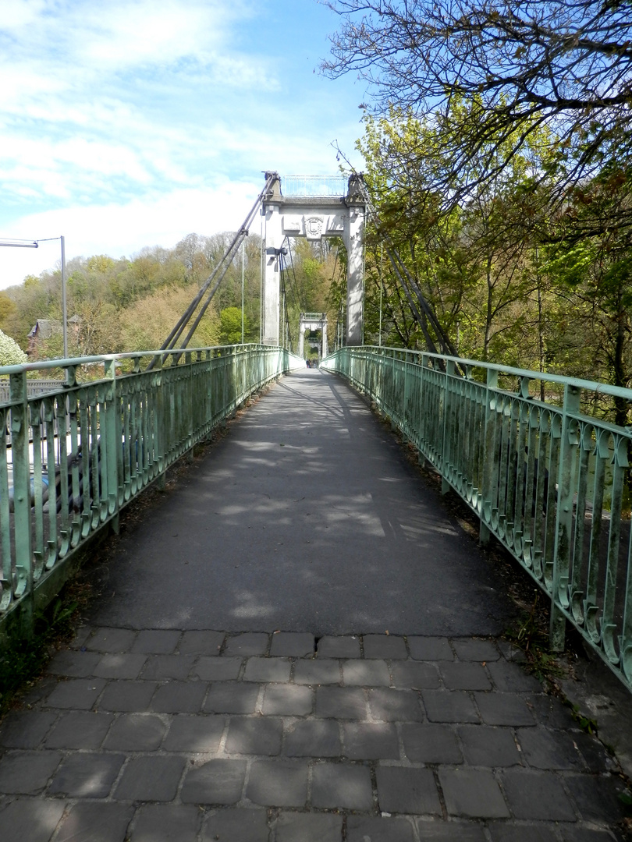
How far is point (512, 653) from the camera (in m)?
2.914
